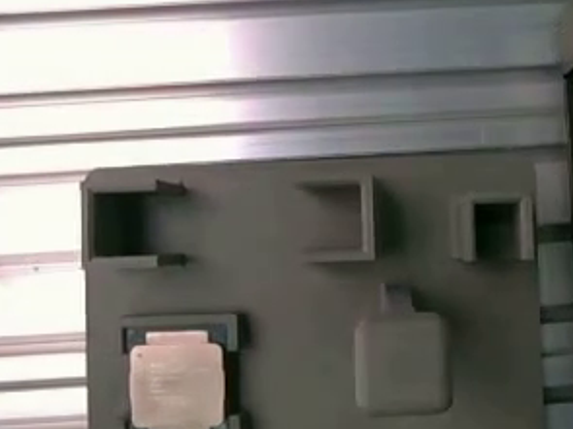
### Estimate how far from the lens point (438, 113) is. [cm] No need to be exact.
37

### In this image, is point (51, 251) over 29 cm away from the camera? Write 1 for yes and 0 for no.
1

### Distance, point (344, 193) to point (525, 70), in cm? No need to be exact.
11

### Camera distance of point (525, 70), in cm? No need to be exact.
37

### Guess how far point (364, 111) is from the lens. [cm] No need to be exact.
38

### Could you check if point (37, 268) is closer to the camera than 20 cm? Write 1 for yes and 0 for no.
0

